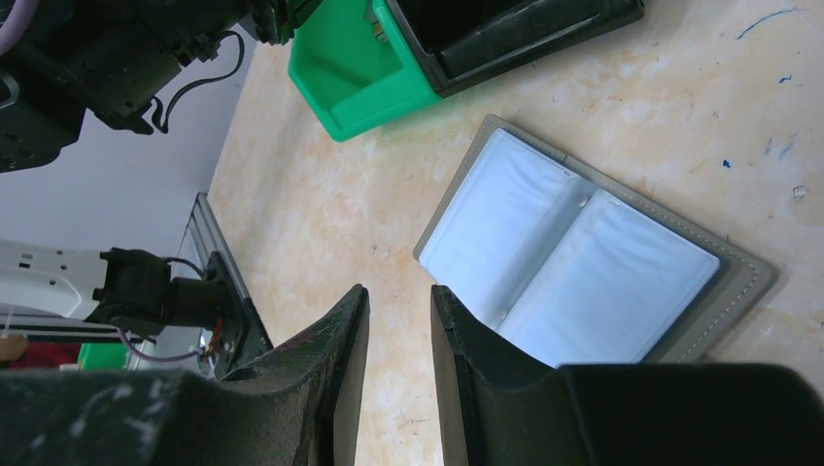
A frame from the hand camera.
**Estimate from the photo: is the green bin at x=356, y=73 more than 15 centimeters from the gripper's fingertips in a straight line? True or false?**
true

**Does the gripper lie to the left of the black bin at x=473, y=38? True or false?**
true

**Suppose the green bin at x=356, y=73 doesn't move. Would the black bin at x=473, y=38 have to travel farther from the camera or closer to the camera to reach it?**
farther

